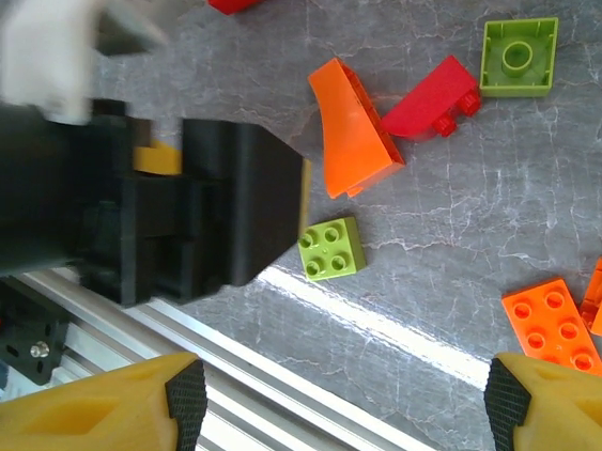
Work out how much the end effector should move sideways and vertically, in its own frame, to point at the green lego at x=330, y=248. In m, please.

Shift 0.007 metres left and 0.048 metres down.

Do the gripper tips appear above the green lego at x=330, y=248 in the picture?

No.

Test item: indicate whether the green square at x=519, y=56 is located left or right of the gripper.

Right, that's it.

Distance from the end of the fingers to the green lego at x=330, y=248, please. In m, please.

0.144 metres from the fingertips.

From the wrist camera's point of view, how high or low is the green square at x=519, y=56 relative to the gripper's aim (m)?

Jog 0.054 metres up.

